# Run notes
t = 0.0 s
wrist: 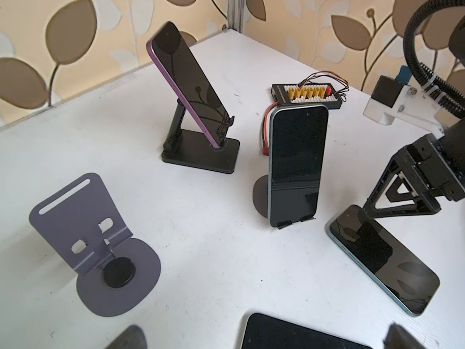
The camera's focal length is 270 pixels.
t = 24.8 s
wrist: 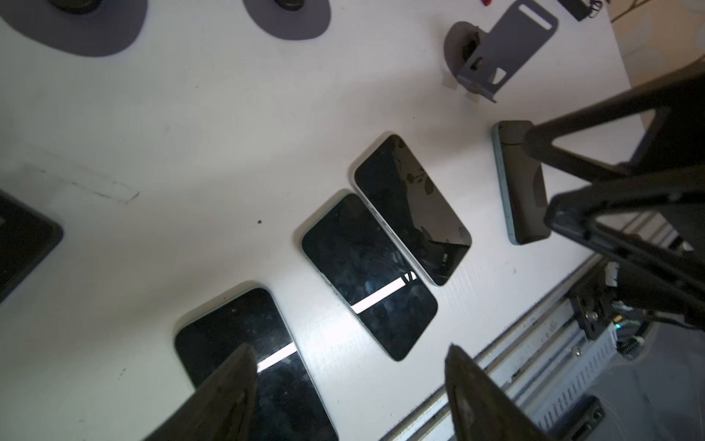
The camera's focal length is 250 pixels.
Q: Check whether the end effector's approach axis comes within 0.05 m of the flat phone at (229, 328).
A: no
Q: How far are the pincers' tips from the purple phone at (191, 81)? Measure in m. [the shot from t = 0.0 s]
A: 0.322 m
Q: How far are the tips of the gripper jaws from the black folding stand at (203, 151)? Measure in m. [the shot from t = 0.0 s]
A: 0.370 m
